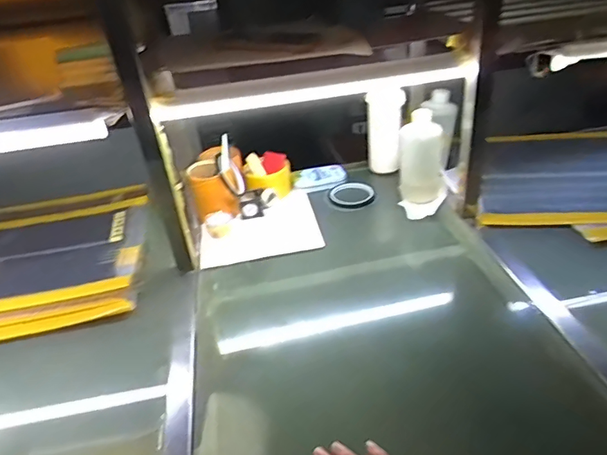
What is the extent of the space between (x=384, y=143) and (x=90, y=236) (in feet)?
2.10

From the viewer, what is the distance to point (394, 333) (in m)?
0.75

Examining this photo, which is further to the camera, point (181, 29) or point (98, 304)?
point (181, 29)

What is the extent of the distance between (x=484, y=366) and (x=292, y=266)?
1.109 ft

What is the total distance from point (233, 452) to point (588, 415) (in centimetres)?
43.4

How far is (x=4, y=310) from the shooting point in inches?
29.36

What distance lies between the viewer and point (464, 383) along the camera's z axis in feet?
2.30

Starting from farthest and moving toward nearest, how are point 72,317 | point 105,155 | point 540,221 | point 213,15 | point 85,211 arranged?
point 213,15
point 105,155
point 85,211
point 540,221
point 72,317

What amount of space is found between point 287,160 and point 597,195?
609 millimetres

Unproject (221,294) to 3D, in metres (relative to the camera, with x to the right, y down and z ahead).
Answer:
(-0.131, 0.107, 0.754)

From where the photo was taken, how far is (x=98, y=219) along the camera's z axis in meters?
0.98

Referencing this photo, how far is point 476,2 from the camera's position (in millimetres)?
744

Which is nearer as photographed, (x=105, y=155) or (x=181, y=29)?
(x=105, y=155)

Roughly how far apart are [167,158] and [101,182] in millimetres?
811

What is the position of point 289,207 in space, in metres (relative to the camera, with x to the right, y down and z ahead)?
(-0.030, -0.040, 0.971)

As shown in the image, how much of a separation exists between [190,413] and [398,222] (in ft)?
1.67

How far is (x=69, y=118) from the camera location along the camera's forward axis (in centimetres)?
64.2

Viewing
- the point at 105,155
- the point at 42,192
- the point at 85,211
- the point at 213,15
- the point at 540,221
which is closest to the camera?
the point at 540,221

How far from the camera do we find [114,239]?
904mm

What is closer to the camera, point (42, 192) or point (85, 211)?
point (85, 211)

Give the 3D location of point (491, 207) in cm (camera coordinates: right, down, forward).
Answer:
(35.9, -3.9, 89.9)

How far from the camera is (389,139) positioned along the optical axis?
1028 mm

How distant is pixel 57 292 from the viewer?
0.76 m
